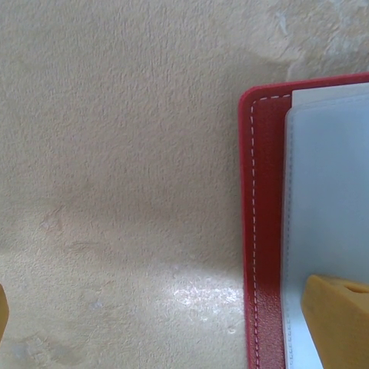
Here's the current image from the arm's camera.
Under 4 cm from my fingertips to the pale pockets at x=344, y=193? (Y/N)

N

